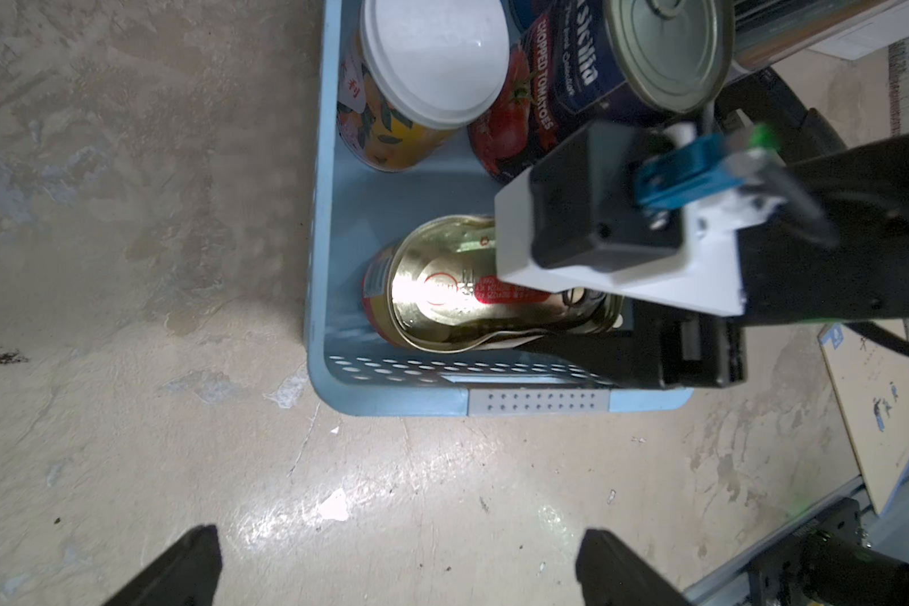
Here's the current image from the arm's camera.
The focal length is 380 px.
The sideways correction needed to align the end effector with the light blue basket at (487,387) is 3.3 centimetres right.
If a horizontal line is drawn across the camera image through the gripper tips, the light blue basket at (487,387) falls above it.
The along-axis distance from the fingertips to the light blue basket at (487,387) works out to 7.0 centimetres.
